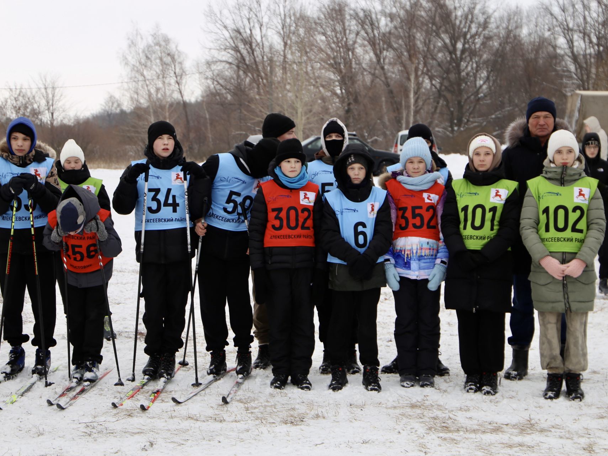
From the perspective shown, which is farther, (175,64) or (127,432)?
(175,64)

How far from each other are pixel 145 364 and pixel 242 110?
6915 centimetres

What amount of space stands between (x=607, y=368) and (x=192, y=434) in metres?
4.02

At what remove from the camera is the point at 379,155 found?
40475 mm

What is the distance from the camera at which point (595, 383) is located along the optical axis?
886 cm

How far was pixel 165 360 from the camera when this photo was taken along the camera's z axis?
9.09m

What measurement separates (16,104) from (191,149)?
10720 millimetres

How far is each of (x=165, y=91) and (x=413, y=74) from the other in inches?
608

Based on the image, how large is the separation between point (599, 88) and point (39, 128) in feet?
109

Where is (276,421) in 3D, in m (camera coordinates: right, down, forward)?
(-0.16, 1.12, 7.34)

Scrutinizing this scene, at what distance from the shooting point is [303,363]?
8.74 metres

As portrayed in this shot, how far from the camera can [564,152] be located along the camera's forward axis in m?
8.38

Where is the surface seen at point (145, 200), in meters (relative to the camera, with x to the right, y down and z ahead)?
(-1.12, -0.19, 8.98)

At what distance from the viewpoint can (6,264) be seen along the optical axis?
9362 millimetres

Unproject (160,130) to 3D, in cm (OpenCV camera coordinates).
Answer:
(-100, -68, 890)

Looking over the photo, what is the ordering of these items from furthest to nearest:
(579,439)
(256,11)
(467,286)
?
(256,11) > (467,286) > (579,439)

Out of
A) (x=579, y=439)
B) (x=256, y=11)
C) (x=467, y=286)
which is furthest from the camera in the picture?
(x=256, y=11)

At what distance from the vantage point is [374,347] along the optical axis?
870cm

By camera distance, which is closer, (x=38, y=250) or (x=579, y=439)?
(x=579, y=439)

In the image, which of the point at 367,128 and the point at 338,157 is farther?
the point at 367,128

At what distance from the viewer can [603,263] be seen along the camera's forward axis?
1486 cm

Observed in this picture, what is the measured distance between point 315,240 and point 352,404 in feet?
4.48

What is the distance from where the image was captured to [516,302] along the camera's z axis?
30.3 ft
